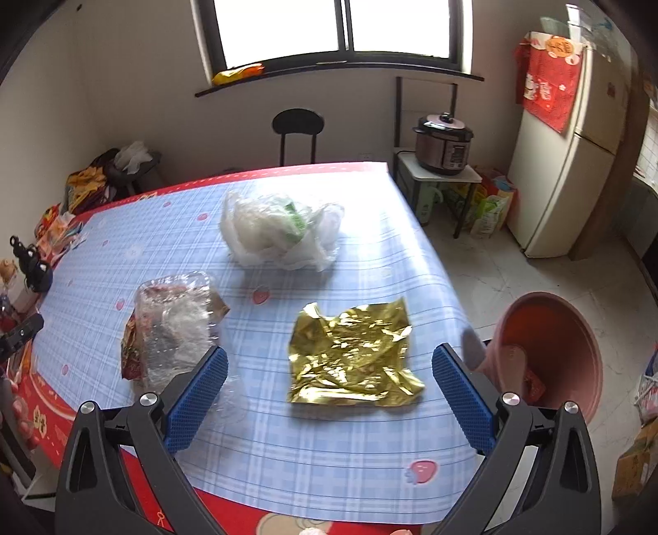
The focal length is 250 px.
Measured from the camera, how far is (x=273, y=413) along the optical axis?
24.0 centimetres

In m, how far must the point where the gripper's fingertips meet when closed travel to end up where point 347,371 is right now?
0.141

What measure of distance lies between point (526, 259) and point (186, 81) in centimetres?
222.5

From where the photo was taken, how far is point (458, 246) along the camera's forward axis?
4.425ft

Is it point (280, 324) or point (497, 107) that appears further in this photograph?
point (497, 107)

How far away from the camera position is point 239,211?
0.339 meters

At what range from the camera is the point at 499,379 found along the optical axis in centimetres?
24.9

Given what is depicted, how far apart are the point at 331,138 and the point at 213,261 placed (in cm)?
116.7

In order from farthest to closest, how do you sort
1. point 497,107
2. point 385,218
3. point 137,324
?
point 497,107 > point 385,218 > point 137,324

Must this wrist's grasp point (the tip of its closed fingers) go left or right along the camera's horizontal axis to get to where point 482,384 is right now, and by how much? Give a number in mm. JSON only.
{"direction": "right", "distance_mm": 57}

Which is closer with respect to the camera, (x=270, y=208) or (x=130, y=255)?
(x=270, y=208)

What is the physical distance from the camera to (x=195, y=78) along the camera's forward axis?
2.892ft

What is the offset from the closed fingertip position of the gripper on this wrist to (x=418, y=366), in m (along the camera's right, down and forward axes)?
(0.092, 0.058, 0.106)

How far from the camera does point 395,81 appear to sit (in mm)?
1012

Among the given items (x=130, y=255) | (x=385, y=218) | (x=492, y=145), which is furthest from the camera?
(x=492, y=145)

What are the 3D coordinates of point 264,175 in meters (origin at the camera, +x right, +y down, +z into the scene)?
(-0.153, -0.237, 0.570)

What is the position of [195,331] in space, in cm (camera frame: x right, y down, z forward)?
(-13.9, 6.1, 23.7)

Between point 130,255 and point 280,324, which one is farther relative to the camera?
point 130,255

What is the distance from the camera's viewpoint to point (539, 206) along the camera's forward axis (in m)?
1.030

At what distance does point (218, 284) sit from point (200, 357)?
0.524ft

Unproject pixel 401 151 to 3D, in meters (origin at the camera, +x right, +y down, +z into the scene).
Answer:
(0.409, -0.678, 1.244)

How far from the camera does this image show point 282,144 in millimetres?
1003

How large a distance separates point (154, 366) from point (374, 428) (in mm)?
233

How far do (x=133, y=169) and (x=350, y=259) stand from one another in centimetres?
130.0

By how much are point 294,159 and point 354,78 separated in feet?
1.912

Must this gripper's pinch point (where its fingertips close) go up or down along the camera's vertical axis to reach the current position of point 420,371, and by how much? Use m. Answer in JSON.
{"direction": "down", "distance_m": 0.062}

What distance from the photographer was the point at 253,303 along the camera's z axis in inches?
13.31
